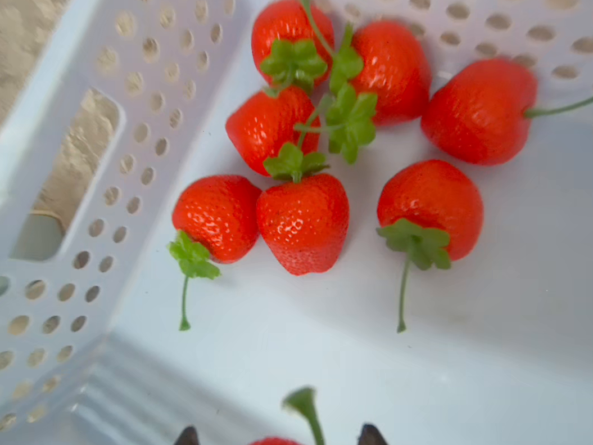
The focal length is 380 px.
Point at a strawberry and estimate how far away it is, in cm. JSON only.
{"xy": [429, 211], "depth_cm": 13.7}
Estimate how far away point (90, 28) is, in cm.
13.1
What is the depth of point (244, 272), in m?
0.187
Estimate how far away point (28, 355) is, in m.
0.159
